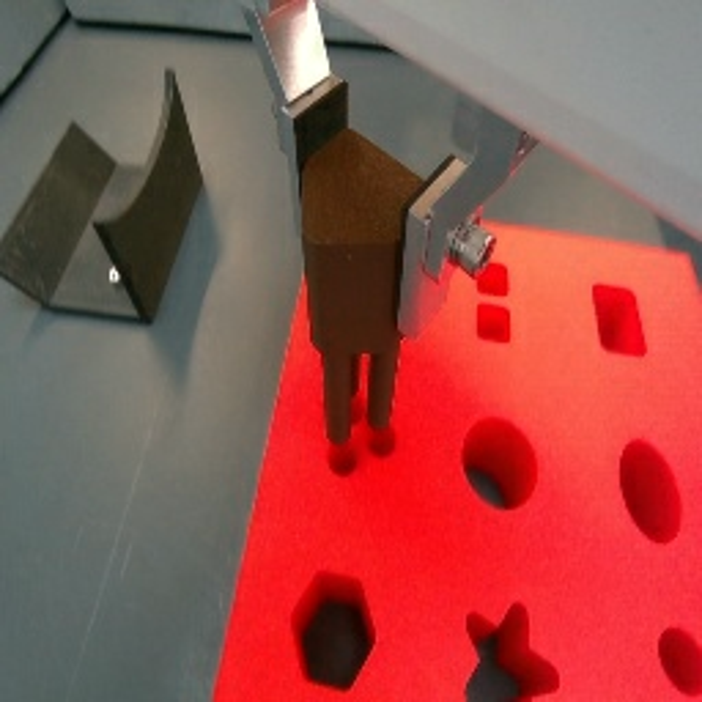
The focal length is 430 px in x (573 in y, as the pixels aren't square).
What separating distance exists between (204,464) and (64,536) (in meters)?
0.08

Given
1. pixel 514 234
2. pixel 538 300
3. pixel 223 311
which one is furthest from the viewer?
pixel 223 311

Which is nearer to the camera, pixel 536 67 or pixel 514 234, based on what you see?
pixel 536 67

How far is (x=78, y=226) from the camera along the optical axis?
0.34 meters

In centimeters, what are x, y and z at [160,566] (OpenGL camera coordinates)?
(-10.1, -9.0, -23.6)

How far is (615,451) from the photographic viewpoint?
0.675 ft

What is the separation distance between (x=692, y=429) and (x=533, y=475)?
0.08 metres

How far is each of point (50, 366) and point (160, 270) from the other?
88mm

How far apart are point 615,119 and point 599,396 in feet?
0.62

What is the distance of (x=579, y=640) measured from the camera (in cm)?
17.2

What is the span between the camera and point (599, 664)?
0.552 feet

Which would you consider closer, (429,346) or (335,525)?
(335,525)

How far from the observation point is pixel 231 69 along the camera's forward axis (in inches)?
17.38

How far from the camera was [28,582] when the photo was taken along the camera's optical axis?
0.23m

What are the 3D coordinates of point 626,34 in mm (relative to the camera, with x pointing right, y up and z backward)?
(37, 31, -56)

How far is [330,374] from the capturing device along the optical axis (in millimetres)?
171

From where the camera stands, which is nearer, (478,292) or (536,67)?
(536,67)

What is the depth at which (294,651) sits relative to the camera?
0.17 m

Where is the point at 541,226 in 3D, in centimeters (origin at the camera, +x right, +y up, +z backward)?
(15.4, 7.3, -33.1)

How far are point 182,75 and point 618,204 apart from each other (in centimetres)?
42.0

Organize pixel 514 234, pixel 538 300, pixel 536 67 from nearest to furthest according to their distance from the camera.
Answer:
pixel 536 67 < pixel 538 300 < pixel 514 234

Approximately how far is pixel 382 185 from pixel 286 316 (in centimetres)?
18.1

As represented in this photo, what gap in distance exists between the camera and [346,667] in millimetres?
216
